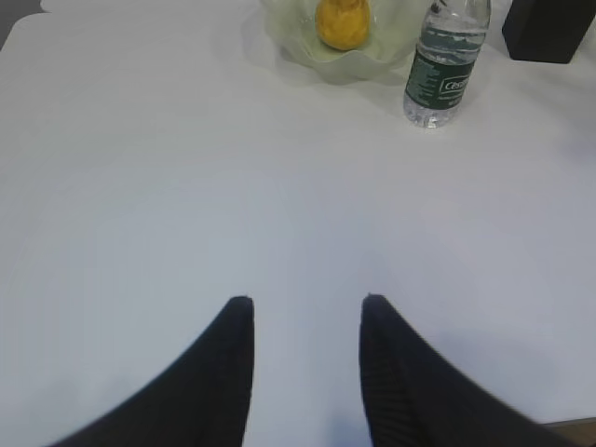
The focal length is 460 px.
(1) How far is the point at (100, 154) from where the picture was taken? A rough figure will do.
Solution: The camera is 46 cm from the point at (100, 154).
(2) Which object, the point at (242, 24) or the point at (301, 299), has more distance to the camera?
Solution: Looks like the point at (242, 24).
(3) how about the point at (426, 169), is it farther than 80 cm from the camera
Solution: No
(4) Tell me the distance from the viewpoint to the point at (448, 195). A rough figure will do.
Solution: It's 44 cm away.
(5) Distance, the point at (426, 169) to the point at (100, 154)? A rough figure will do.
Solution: approx 33 cm
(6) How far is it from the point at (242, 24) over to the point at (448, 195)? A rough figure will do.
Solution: I get 37 cm.
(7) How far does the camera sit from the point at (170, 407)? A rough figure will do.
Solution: Its depth is about 7 cm.
